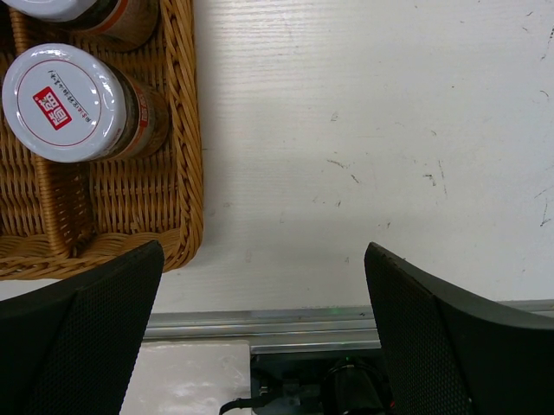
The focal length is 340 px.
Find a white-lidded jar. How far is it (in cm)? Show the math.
Pixel: (74, 110)
Endpoints: (55, 161), (107, 66)
Apparent span = √((107 − 55)² + (161 − 66)²) = 108 px
Physical span ≈ 5.8 cm
Distance = focal length × physical span ÷ apparent span = 340 × 5.8 ÷ 108 = 18.3 cm
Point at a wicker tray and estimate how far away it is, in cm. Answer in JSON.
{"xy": [72, 216], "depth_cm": 25.8}
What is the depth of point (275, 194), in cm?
30.0
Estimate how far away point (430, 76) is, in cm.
27.8
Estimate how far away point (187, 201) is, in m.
0.238
